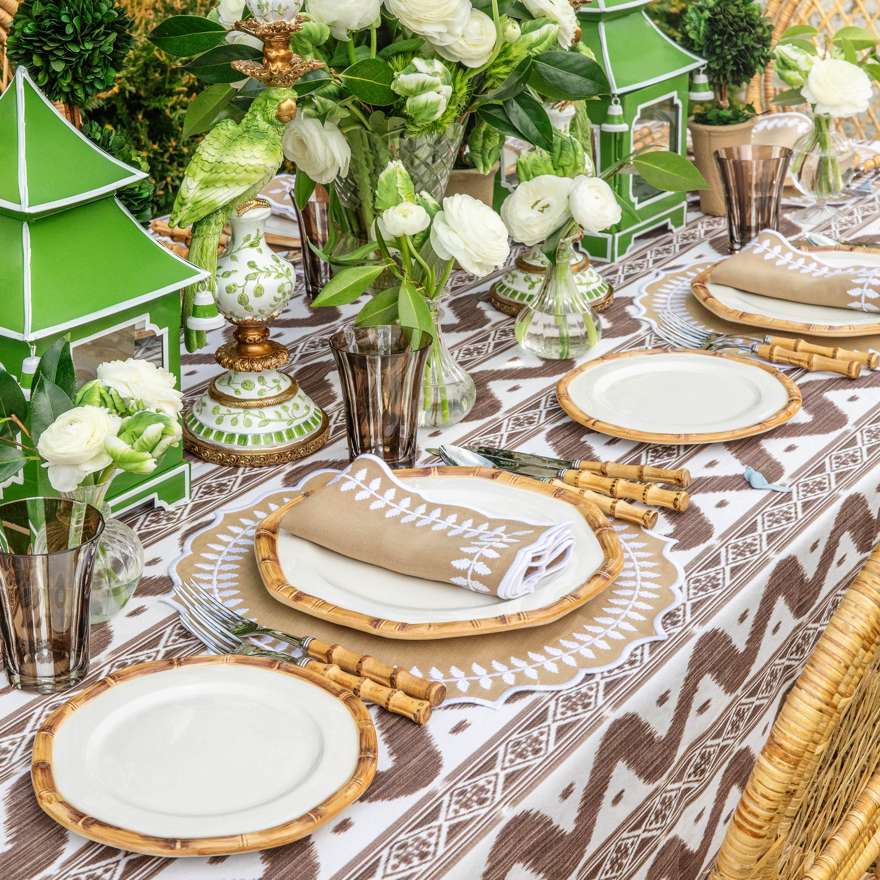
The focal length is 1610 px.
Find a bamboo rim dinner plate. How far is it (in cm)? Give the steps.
Position in the image: (439, 599)
Edges: (265, 583), (618, 544)
Span in pixels = sqrt((618 - 265)^2 + (583 - 544)^2) = 355 px
Actual span: about 27.2 cm
Distance = focal length * actual span / span in pixels = 1610 * 27.2 / 355 = 123.4 cm
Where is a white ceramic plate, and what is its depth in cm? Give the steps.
Position in the image: (206, 749)
Edges: (34, 752), (369, 728)
Span in pixels = sqrt((369 - 34)^2 + (752 - 728)^2) = 336 px
Actual span: about 22.3 cm
Distance = focal length * actual span / span in pixels = 1610 * 22.3 / 336 = 106.9 cm
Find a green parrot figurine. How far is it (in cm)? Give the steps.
Position in the image: (229, 183)
Edges: (186, 349), (271, 88)
Span in pixels = sqrt((271 - 186)^2 + (349 - 88)^2) = 274 px
Actual span: about 23.5 cm
Distance = focal length * actual span / span in pixels = 1610 * 23.5 / 274 = 138.1 cm
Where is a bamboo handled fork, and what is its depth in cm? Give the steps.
Position in the image: (317, 649)
Edges: (175, 588), (444, 697)
Span in pixels = sqrt((444 - 175)^2 + (697 - 588)^2) = 290 px
Actual span: about 20.8 cm
Distance = focal length * actual span / span in pixels = 1610 * 20.8 / 290 = 115.5 cm
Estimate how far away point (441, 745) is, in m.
1.101
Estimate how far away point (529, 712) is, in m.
1.130
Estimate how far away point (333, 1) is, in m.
1.363
